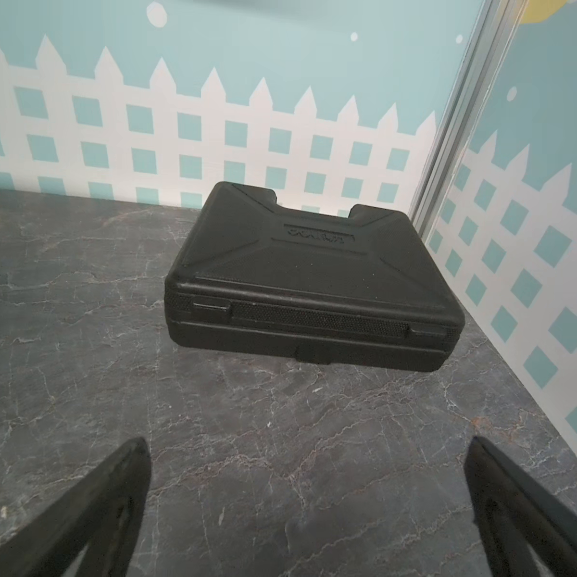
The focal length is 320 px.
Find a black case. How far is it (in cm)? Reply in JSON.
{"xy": [305, 269], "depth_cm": 25.9}
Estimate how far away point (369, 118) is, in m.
0.457
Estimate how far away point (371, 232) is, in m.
0.334
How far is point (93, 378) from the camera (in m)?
0.225
